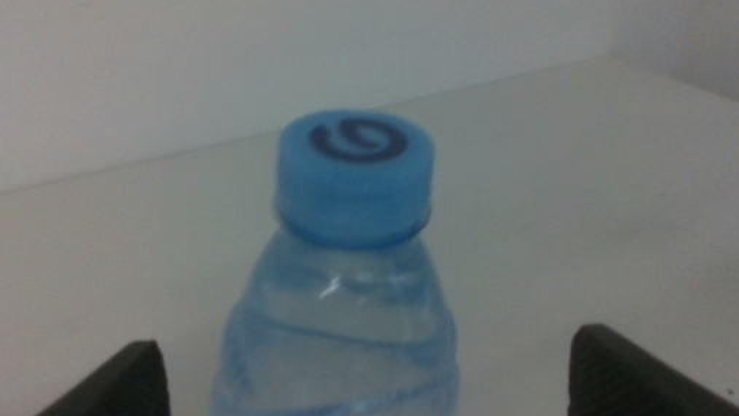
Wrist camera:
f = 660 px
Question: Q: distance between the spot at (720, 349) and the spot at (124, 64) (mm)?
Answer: 385 mm

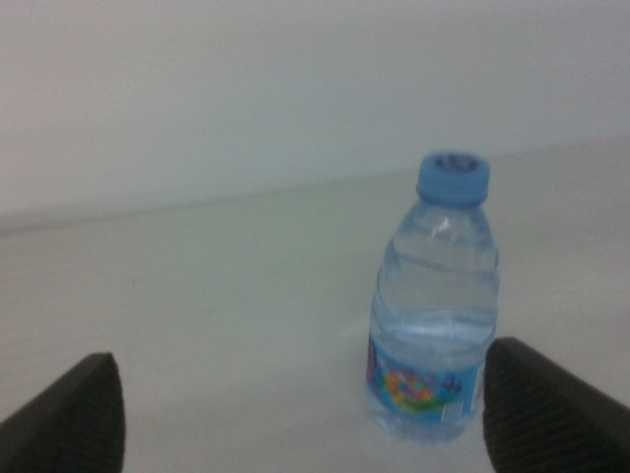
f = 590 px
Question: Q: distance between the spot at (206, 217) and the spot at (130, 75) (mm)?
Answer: 146 mm

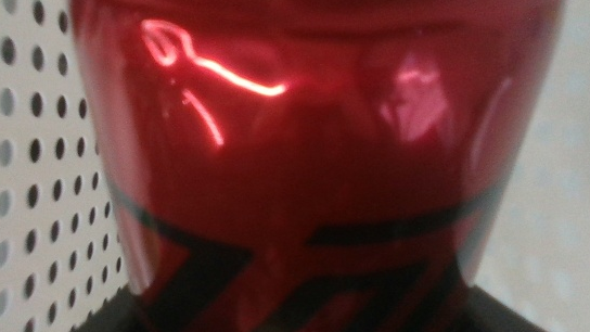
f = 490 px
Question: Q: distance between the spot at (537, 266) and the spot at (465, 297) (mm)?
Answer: 199 mm

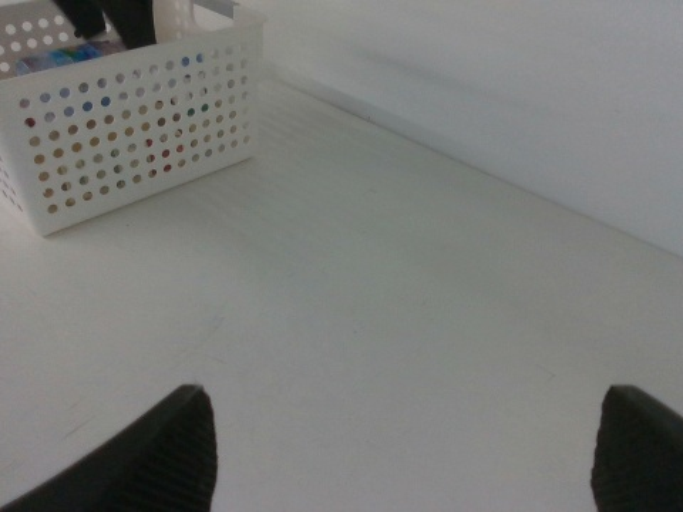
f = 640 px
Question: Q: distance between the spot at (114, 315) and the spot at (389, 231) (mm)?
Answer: 247 mm

